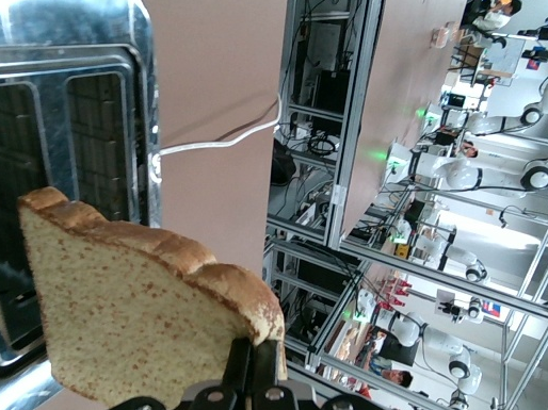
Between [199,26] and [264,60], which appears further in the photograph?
[264,60]

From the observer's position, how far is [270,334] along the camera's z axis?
15.0cm

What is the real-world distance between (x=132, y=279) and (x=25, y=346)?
0.371 ft

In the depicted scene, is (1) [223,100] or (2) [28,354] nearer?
(2) [28,354]

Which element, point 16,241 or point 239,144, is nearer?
point 16,241

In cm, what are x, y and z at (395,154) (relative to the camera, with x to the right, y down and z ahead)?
(59.2, -24.5, 201.0)

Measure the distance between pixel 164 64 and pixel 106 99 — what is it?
11.80 inches

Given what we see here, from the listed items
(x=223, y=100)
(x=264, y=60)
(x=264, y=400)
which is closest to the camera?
(x=264, y=400)

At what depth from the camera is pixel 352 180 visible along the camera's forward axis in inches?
60.53

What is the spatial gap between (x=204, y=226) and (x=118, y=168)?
1.446 ft

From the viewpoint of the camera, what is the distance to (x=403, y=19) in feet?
4.993

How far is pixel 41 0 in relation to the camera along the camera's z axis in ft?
0.587

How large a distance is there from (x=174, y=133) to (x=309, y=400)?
0.491 meters

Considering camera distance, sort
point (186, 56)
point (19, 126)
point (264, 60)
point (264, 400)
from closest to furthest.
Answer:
1. point (264, 400)
2. point (19, 126)
3. point (186, 56)
4. point (264, 60)

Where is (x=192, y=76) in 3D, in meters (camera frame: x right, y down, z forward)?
(-0.110, -0.174, 0.560)

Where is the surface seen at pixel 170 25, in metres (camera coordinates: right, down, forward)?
(-0.125, -0.217, 0.499)

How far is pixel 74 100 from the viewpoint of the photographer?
23.6 cm

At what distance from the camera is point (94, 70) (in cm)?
21.2

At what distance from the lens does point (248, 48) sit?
0.661 m

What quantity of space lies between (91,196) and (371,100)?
1.337 meters

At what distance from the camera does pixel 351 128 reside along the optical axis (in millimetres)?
1436

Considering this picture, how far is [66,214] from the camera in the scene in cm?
18.4

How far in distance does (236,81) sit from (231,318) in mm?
563
